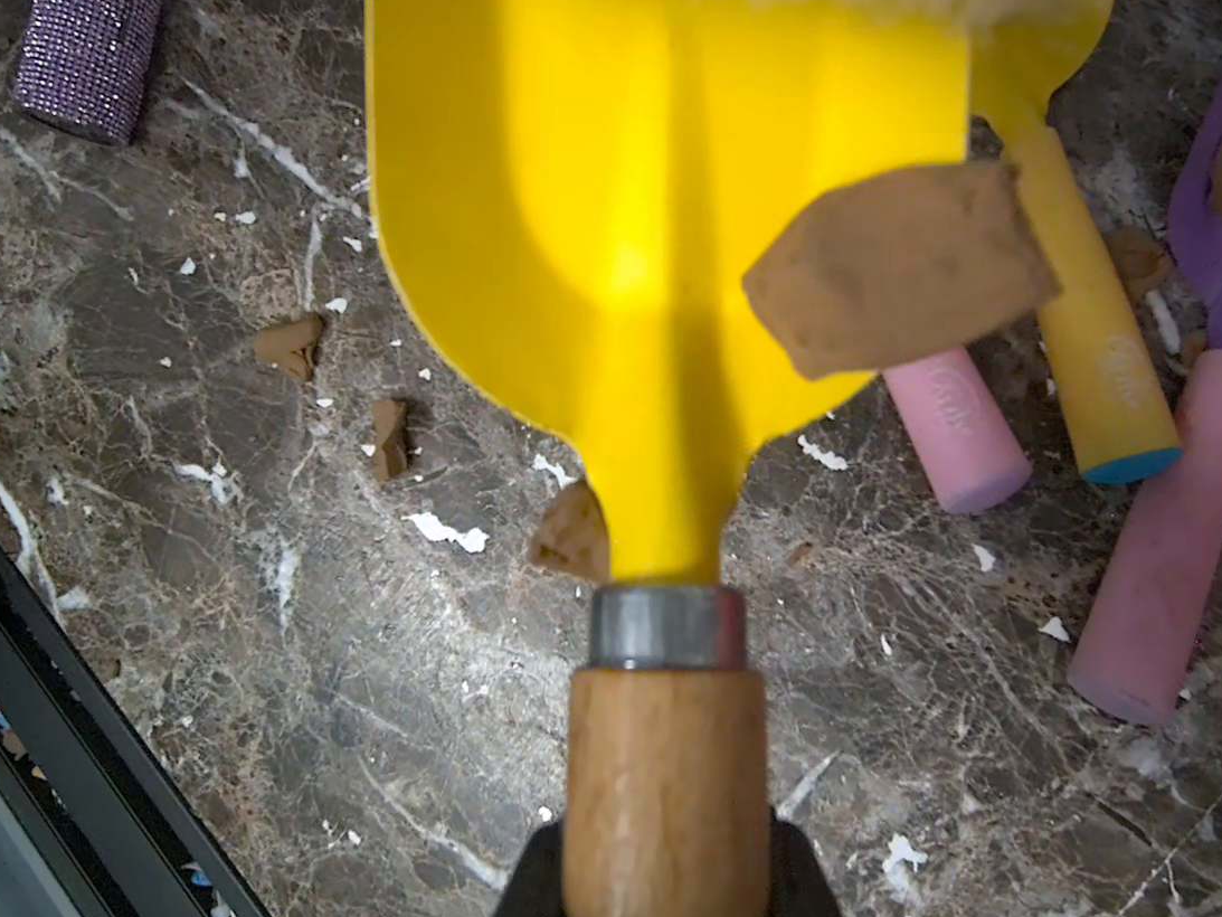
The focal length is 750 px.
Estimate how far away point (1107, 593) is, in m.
0.211
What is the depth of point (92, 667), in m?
0.293
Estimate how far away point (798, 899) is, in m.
0.078
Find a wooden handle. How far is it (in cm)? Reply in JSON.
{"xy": [669, 738], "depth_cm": 7.2}
